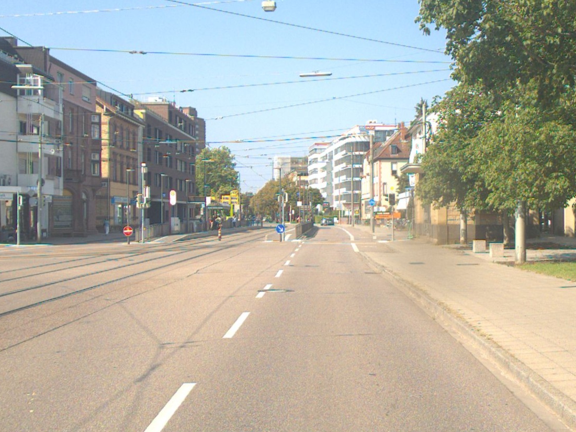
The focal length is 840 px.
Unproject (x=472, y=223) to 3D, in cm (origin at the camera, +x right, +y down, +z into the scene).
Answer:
(1001, 37, 4528)

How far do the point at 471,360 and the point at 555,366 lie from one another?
1250 mm

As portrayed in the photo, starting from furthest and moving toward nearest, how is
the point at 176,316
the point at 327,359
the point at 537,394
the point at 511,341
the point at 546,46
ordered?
the point at 546,46 > the point at 176,316 > the point at 511,341 > the point at 327,359 > the point at 537,394

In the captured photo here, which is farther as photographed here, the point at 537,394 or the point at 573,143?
the point at 573,143

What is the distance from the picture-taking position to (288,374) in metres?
8.27

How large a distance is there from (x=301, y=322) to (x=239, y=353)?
114 inches

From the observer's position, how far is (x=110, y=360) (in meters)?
9.38

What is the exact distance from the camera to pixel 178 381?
7.99m

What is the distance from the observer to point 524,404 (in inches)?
278

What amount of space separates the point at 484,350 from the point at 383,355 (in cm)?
126

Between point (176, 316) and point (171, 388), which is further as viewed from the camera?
point (176, 316)

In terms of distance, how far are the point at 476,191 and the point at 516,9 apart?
76.5 feet

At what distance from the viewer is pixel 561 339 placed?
9.49 metres

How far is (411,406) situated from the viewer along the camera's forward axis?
22.5 ft

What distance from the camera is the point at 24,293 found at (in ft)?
61.6

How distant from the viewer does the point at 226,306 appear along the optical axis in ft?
48.5

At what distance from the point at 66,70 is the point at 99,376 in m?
70.7

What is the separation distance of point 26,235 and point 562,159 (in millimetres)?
47023

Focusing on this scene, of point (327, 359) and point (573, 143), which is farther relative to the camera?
point (573, 143)

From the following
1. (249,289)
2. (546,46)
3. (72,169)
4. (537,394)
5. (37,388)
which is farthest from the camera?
(72,169)

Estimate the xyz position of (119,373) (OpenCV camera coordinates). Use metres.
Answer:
(-1.68, 1.50, 8.55)

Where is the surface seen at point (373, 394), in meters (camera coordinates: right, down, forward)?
(0.75, 1.49, 7.37)

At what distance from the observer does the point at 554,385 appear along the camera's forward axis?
7138 mm
